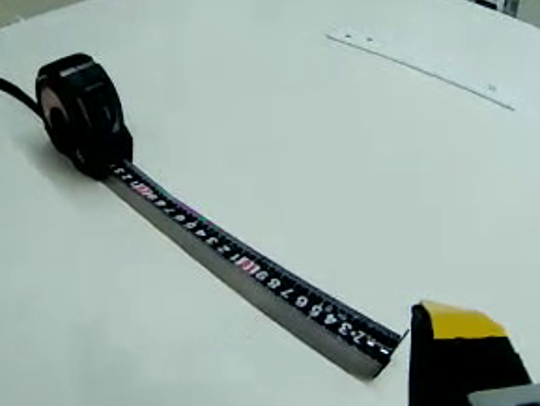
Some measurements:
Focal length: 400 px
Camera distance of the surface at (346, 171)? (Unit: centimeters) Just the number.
33.6
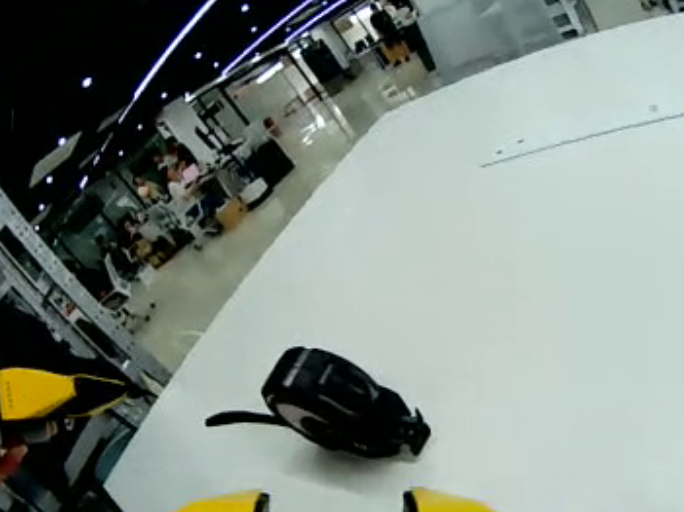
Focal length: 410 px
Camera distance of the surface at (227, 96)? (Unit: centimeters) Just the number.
549.3
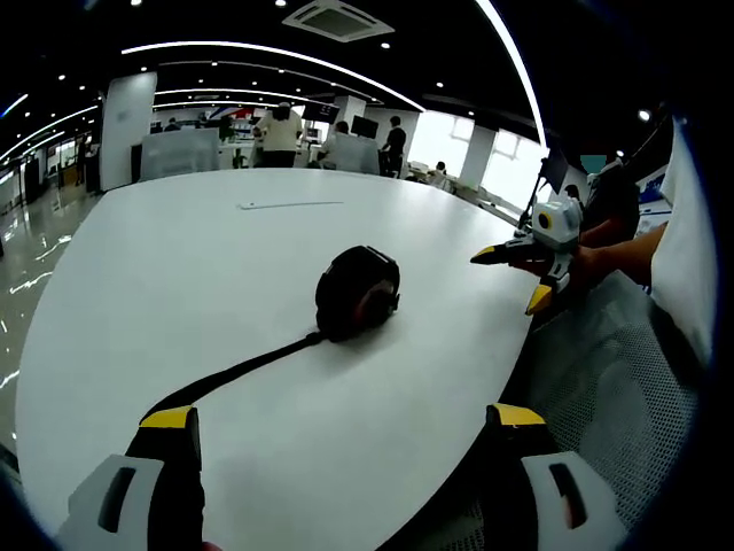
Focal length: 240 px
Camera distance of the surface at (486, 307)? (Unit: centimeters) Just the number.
37.4
